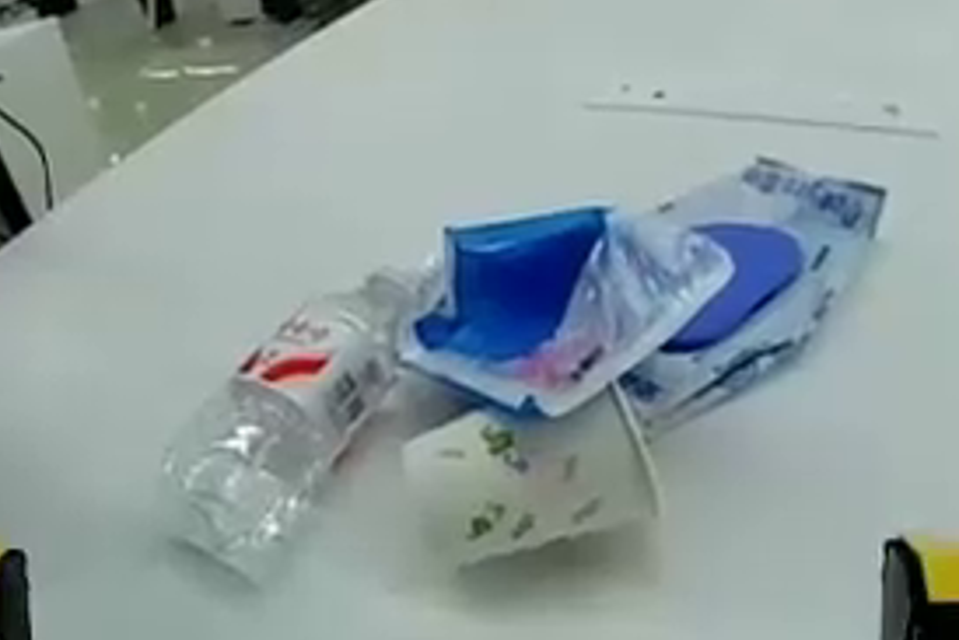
<question>Work out which of the paper cup at (526, 477) and the red label at (299, 365) is closer to the camera.</question>
<answer>paper cup</answer>
<question>Whats the length of the paper cup at (526, 477)
Measure in cm. Number only.</question>
<answer>8.5</answer>
<question>Estimate how far from the lens the flat sheet at (754, 106) is. Measure in cm. Number only.</question>
<answer>54.6</answer>
